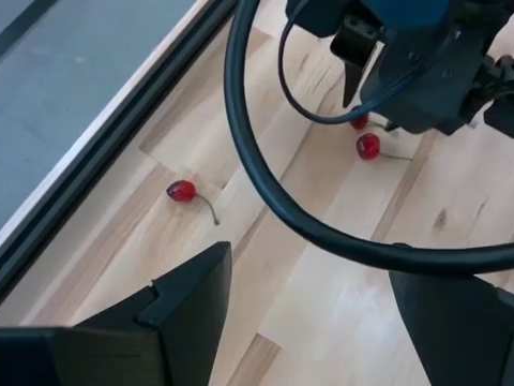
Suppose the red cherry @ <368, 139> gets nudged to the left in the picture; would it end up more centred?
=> Yes
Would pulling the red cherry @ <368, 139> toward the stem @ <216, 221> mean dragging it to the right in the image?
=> No
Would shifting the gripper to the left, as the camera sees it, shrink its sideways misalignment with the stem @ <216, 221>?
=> Yes
